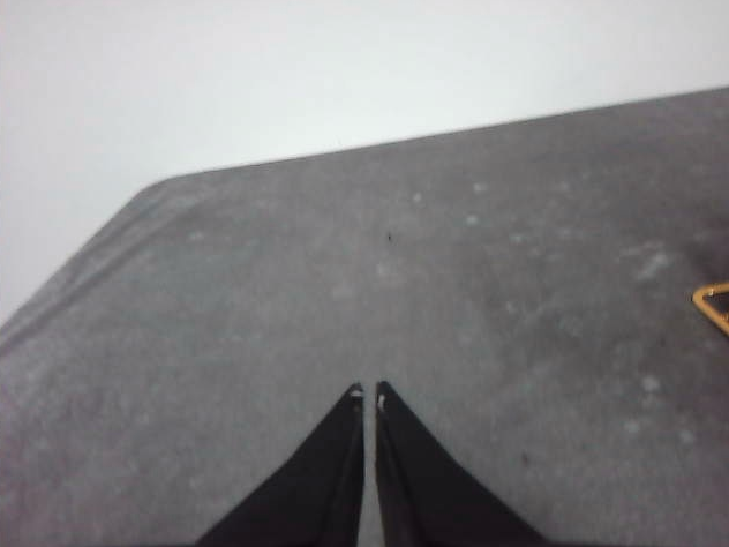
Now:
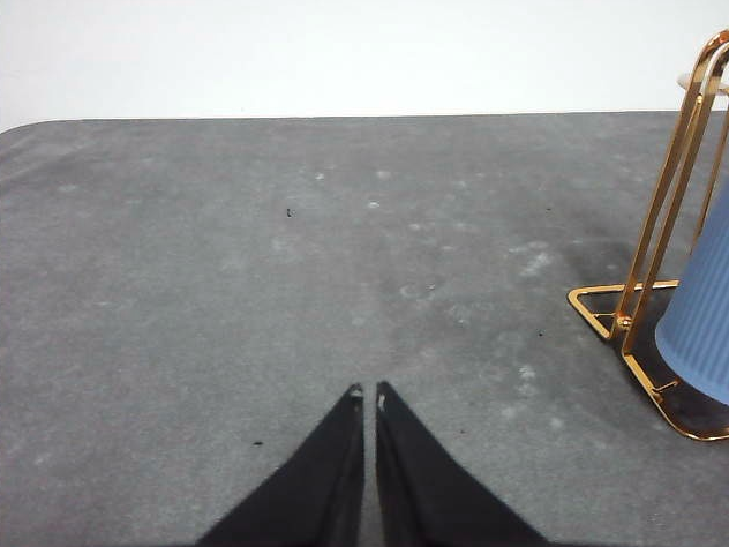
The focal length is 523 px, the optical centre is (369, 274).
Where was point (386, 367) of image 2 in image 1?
[497, 385]
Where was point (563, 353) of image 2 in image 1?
[690, 361]
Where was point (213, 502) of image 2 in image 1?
hidden
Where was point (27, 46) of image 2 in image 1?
[152, 114]
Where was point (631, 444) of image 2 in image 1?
out of view
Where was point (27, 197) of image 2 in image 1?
[165, 248]
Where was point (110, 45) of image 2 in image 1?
[220, 102]
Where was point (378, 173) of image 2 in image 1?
[475, 187]
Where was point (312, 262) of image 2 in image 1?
[416, 284]
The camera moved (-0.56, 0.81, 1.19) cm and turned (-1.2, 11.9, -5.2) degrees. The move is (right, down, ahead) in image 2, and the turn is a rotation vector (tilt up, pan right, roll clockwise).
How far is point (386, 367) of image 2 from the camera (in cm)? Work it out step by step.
In image 1: (497, 385)
Lens distortion: small
With the camera's turn undone = (497, 385) rotated by (1.2, -11.9, 5.2) degrees = (376, 377)
Shift in x = 376 - 386 = -10 px
Pixels from centre = 376 - 369 = 7 px
Depth = (focal length * move right - pixels from centre * move ahead) / shift = (523 * (-0.56) - 7 * 1.19) / (-10) = (-292.88 - 8.33) / (-10) = -301.21 / (-10) = 30.1 cm
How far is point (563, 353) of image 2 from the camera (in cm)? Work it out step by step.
In image 1: (690, 361)
Lens distortion: small
With the camera's turn undone = (690, 361) rotated by (1.2, -11.9, 5.2) degrees = (547, 363)
Shift in x = 547 - 563 = -16 px
Pixels from centre = 547 - 369 = 178 px
Depth = (focal length * move right - pixels from centre * move ahead) / shift = (523 * (-0.56) - 178 * 1.19) / (-16) = (-292.88 - 211.82) / (-16) = -504.7 / (-16) = 31.5 cm
